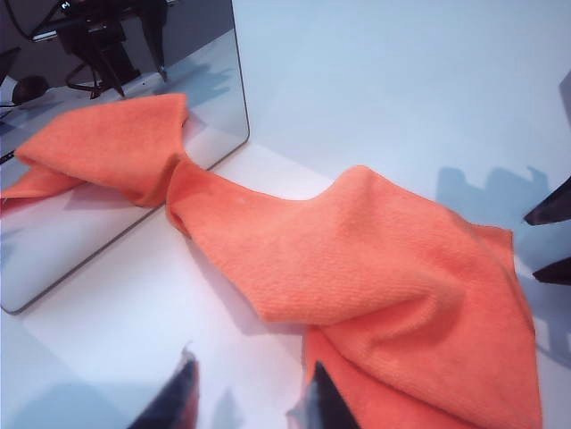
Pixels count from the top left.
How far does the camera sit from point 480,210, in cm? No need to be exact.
~34 cm
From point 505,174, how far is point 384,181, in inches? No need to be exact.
~6 in
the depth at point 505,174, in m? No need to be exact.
~0.37 m
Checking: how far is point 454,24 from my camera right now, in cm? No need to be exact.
~50 cm
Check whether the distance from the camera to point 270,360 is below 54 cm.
Yep
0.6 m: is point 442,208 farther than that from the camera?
Nope
